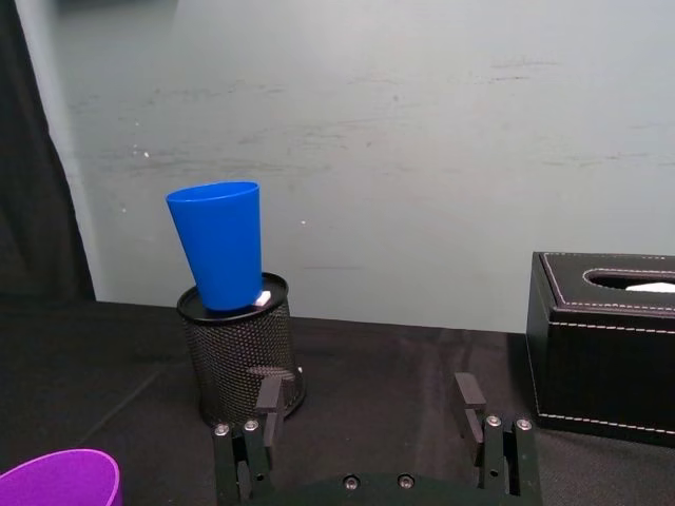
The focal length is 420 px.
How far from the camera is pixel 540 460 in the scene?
0.875 ft

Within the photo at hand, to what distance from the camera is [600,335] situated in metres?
0.261

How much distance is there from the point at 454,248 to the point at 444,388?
410 millimetres

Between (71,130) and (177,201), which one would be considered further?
(71,130)

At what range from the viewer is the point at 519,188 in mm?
662

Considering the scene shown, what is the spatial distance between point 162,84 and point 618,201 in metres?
0.803

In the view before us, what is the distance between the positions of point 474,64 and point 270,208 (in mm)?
422

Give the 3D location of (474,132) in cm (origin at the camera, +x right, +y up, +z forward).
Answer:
(21.7, 19.2, 65.4)

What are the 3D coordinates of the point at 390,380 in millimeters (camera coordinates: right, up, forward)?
(47, -110, 362)

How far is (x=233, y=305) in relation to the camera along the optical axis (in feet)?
0.945

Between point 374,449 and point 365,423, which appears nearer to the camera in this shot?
point 374,449

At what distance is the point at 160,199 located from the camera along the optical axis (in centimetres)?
84.9

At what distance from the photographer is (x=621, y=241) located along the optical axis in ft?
2.125

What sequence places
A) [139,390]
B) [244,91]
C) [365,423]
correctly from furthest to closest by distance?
[244,91] > [139,390] > [365,423]

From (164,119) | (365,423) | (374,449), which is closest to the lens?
(374,449)

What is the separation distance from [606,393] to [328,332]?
0.851 ft

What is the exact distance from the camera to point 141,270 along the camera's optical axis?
36.25 inches

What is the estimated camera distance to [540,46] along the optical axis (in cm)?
59.6

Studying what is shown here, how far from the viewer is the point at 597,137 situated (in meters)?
0.612

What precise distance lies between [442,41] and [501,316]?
1.535ft

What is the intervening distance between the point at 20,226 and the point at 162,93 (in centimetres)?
38.6

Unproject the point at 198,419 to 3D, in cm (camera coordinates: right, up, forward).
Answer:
(-11.0, -13.2, 33.0)

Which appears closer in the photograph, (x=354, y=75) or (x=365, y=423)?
(x=365, y=423)
